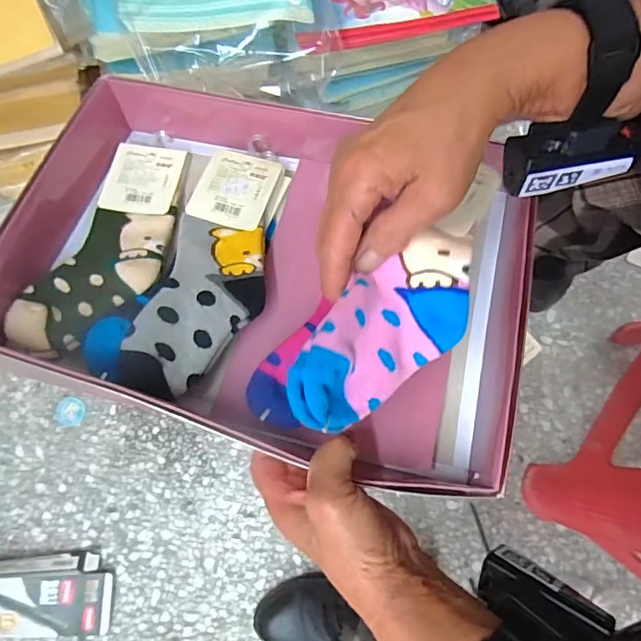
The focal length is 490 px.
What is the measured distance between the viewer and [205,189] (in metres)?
0.40

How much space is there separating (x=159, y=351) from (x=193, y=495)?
480 millimetres

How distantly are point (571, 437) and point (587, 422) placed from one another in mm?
33

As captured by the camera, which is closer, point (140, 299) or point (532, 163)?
point (532, 163)

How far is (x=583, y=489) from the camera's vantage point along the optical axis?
0.61m

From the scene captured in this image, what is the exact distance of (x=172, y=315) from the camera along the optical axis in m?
0.35

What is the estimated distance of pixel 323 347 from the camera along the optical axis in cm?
25.6

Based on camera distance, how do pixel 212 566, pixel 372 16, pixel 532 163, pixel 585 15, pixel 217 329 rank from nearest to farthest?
pixel 585 15, pixel 532 163, pixel 217 329, pixel 372 16, pixel 212 566

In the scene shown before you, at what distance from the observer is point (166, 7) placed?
447mm

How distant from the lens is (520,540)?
0.72 meters

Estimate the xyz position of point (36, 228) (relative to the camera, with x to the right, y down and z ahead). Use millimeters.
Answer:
(-227, -73, 396)

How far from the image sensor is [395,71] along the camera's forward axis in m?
0.58

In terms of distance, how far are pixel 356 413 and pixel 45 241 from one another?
30.1cm

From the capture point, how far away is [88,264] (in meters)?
0.39

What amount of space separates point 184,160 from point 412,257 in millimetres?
259

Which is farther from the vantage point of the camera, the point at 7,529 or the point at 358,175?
the point at 7,529

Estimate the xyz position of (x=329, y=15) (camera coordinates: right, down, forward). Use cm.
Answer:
(0.9, -31.3, 50.8)

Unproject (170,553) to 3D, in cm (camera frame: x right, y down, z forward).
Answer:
(-22.0, 34.3, 72.7)

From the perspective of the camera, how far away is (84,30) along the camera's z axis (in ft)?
1.44

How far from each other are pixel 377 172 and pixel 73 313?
0.25 m

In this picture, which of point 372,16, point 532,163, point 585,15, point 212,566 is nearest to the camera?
point 585,15

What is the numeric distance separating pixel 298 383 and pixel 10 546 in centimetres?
71.5

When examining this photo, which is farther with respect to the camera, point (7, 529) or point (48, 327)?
point (7, 529)
